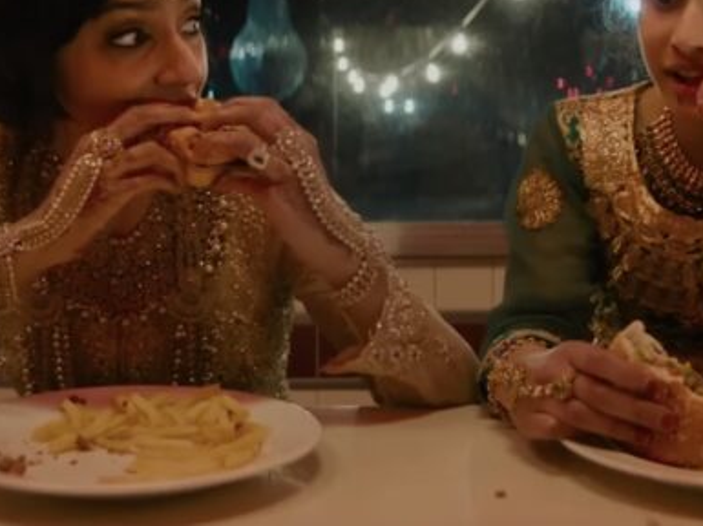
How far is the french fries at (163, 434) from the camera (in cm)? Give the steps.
Endpoints: (33, 443), (264, 427)
Real size ≈ 23.9 cm
Size in the image = √((264 - 33)² + (443 - 427)²) = 232 px
Focal length ≈ 1170 px
Depth = focal length · real size / size in the image = 1170 · 23.9 / 232 = 120.5 cm
